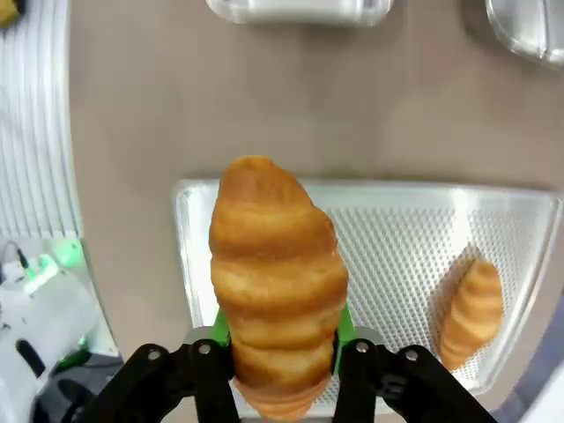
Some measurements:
### Find the depth of the croissant seen at (278, 274).
A: 0.098 m B: 0.033 m C: 0.019 m D: 0.057 m
A: 0.098 m

### Compute the depth of pixel (69, 377) in camera coordinates.
A: 5.662 m B: 3.052 m C: 1.645 m D: 10.504 m
C: 1.645 m

### What's the z-distance of pixel (511, 63) from the camera?
A: 0.223 m B: 0.114 m C: 0.059 m
A: 0.223 m

### is pixel (264, 389) nearer to camera compared to pixel (492, 52)
A: No B: Yes
B: Yes

### What is the depth value of pixel (63, 382)?
A: 1.050 m B: 1.646 m
B: 1.646 m

### Could you estimate how far pixel (329, 162) is from the camera?
A: 1.077 m B: 2.191 m C: 0.260 m D: 0.530 m
C: 0.260 m

